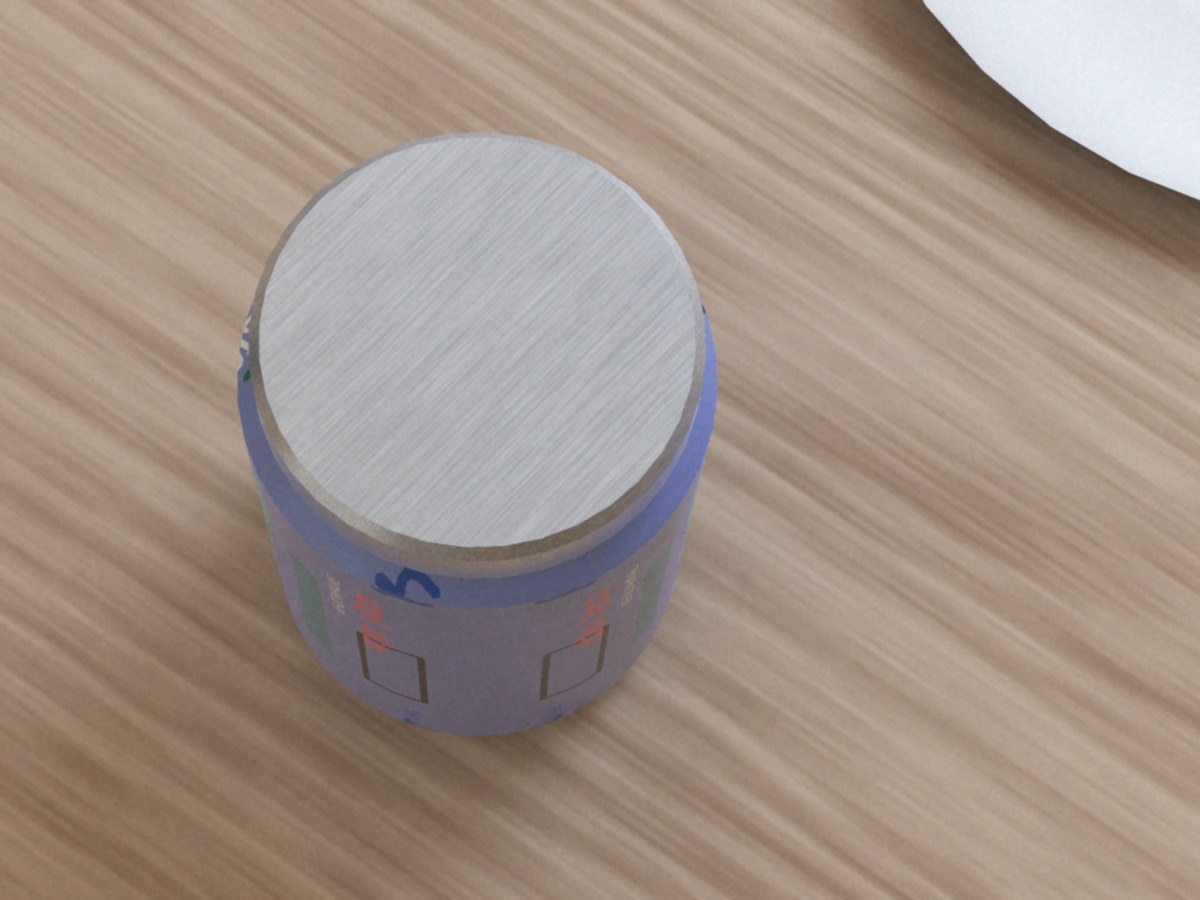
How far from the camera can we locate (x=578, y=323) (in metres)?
0.48

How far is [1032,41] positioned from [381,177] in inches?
8.14

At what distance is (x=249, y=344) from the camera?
0.48 m

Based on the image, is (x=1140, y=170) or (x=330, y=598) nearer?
(x=330, y=598)

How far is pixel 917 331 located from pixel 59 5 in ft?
0.70

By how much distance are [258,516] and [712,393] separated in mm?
145

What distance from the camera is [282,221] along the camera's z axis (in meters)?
0.62

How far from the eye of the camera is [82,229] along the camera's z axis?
0.62m

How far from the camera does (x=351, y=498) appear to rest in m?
0.47

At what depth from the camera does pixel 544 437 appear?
1.551 feet

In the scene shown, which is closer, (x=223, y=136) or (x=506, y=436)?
(x=506, y=436)

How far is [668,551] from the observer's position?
0.52 m

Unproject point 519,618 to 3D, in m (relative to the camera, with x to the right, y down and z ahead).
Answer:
(-0.014, 0.030, 0.493)

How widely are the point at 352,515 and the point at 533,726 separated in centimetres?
12.8

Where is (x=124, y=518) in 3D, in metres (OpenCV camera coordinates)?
(-0.104, 0.015, 0.602)

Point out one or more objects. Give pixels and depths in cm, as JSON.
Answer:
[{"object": "jar", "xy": [477, 427], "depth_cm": 47.3}]

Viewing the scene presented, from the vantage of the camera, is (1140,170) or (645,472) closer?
(645,472)

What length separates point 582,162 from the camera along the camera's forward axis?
0.49 meters
